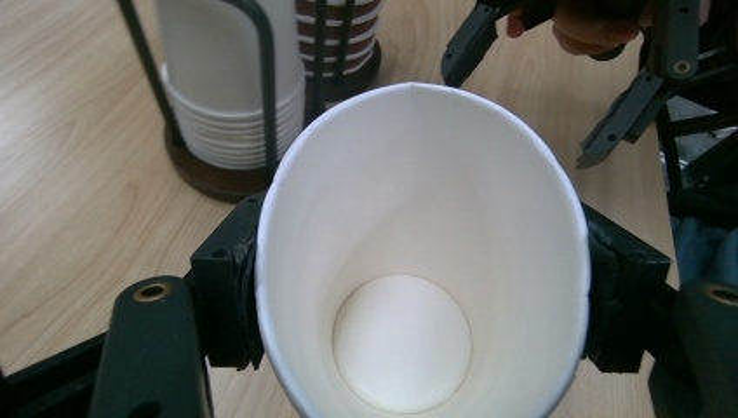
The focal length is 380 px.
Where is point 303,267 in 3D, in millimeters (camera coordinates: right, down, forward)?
(-15, 14, 89)

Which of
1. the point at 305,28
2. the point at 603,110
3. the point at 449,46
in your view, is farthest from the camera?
the point at 603,110

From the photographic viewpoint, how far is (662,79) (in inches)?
5.85

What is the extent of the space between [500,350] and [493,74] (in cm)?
30.5

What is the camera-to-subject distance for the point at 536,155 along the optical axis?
0.255ft

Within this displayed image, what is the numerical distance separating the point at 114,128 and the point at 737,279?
0.427 meters

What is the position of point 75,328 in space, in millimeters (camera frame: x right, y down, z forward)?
(-140, 58, 179)

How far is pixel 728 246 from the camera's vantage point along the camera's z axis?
27.1 centimetres

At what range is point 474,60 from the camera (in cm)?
19.0

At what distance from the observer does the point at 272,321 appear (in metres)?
0.066

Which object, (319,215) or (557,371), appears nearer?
(557,371)

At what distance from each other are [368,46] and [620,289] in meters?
0.256

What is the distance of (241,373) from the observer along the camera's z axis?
18.0 centimetres

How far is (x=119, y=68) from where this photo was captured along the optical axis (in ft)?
0.896

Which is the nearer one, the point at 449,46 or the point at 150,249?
the point at 449,46

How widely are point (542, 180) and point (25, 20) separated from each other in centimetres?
38.4

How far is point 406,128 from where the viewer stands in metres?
0.088
